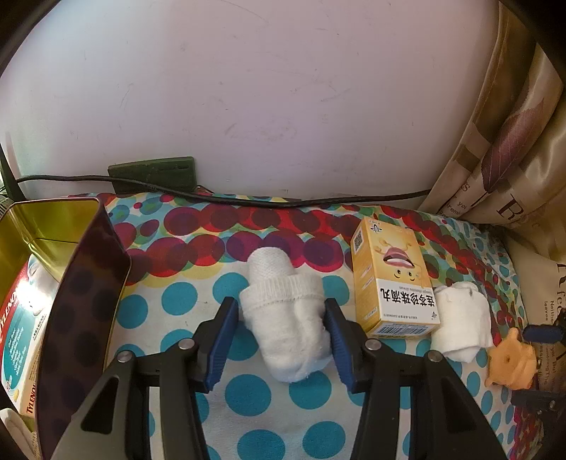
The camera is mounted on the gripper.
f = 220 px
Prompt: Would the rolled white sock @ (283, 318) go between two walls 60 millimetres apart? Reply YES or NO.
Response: YES

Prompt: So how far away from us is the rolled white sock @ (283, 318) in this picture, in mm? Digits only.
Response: 91

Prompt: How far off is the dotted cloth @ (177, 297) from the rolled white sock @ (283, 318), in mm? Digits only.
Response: 72

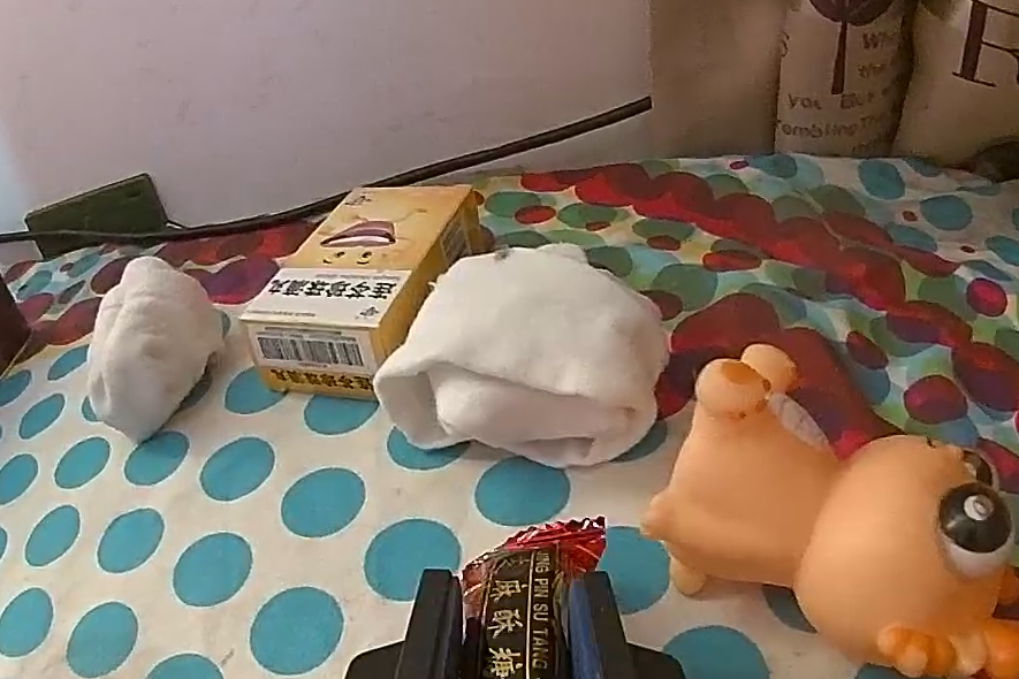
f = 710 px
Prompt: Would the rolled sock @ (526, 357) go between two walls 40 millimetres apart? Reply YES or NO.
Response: NO

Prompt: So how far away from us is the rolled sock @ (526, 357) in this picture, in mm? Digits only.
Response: 163

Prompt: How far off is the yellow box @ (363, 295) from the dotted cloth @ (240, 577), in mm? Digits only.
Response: 87

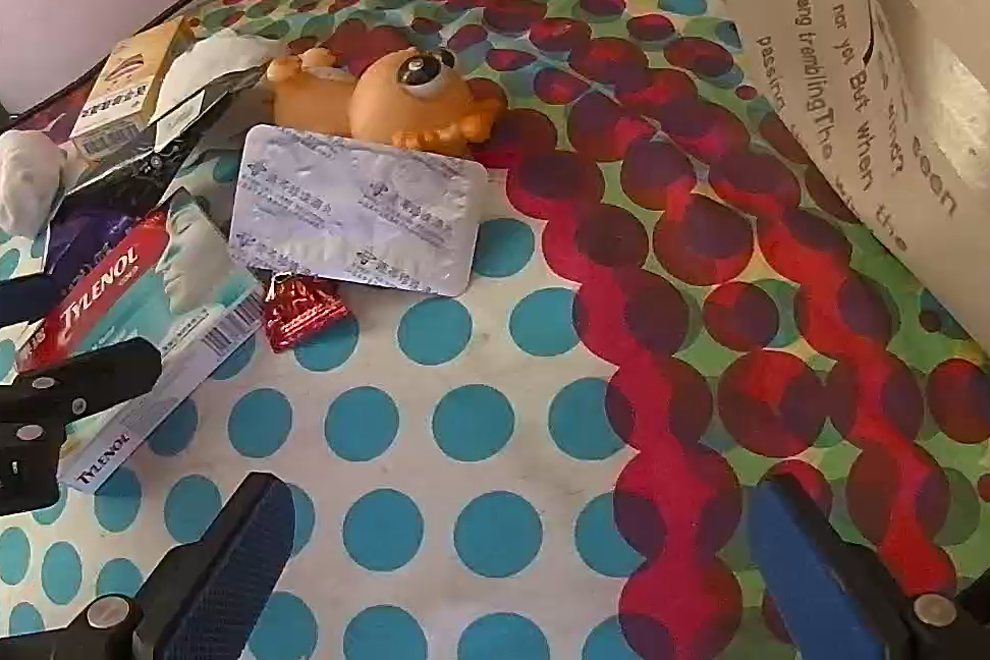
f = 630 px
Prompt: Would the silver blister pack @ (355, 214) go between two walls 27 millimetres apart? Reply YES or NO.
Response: NO

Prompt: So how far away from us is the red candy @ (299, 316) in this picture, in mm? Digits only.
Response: 196

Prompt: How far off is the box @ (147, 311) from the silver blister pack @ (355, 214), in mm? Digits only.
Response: 86

